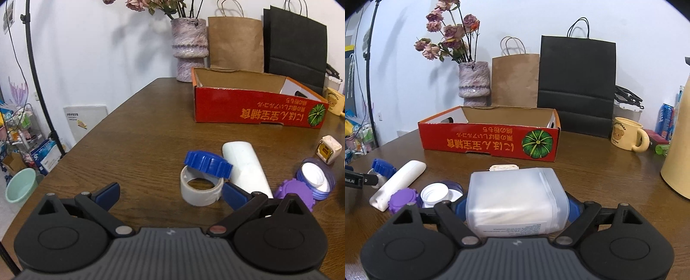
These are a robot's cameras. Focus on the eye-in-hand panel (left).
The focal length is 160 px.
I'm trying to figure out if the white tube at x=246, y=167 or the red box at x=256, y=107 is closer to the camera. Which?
The nearer one is the white tube.

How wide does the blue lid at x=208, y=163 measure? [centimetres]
It measures about 2.1 centimetres.

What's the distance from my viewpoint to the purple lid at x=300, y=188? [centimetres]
About 13.5 centimetres from the camera.

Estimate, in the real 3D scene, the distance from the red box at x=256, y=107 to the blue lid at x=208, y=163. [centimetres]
Approximately 18.9 centimetres.

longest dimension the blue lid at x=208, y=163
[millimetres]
About 50 millimetres.

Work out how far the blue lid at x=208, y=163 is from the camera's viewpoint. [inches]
Looks like 5.9 inches.

